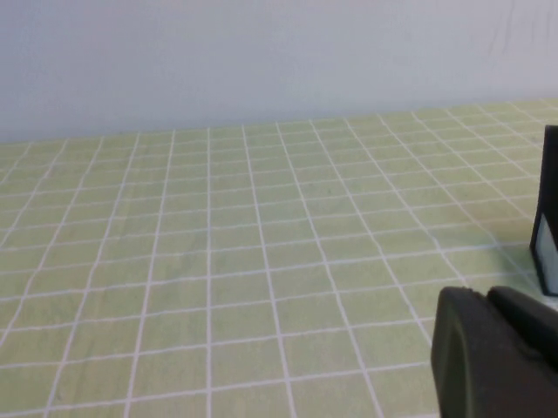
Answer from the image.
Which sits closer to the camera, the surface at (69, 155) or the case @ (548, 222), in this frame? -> the case @ (548, 222)
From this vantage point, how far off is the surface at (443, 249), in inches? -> 19.3 inches
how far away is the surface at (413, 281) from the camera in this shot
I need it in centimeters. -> 45.1 centimeters
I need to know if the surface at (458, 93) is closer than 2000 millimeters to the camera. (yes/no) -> yes
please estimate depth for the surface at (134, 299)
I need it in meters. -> 0.446 meters
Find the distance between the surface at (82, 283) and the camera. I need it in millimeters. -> 470 millimeters
